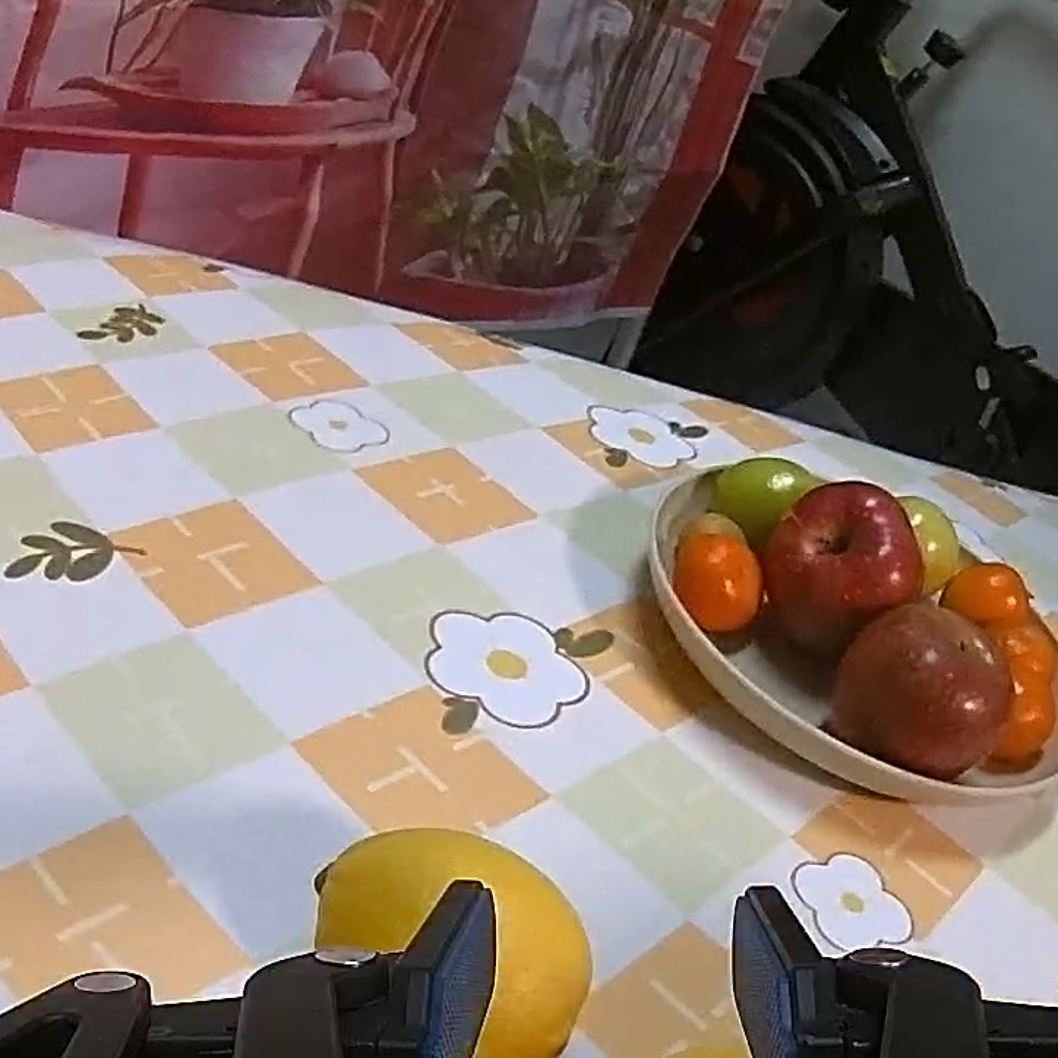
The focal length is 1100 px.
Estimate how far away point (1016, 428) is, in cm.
130.1
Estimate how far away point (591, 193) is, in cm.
123.5
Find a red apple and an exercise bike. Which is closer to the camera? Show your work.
Red apple: at (837, 564), depth ≈ 38.7 cm
Exercise bike: at (773, 306), depth ≈ 145.7 cm
Compare the depths: 38.7 < 145.7
Closer to the camera: red apple
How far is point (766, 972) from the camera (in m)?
0.12
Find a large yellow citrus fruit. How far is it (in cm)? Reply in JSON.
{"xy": [382, 880], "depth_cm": 22.3}
